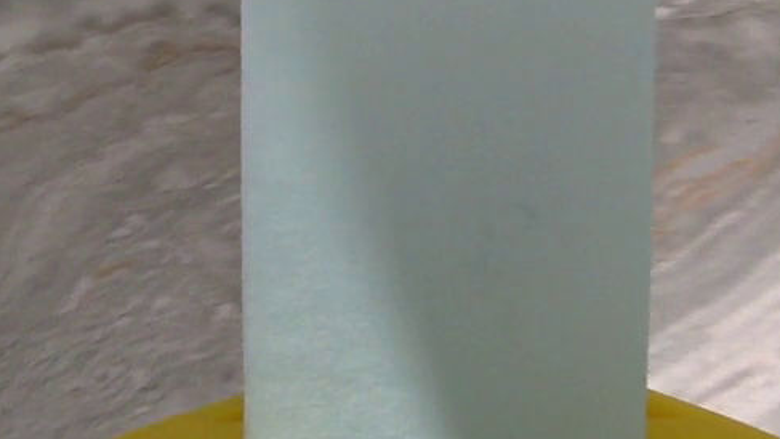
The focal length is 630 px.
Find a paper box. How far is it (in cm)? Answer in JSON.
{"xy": [449, 185], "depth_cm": 6.3}
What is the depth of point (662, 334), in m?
0.163
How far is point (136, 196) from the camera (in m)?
0.174
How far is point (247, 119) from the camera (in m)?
0.063
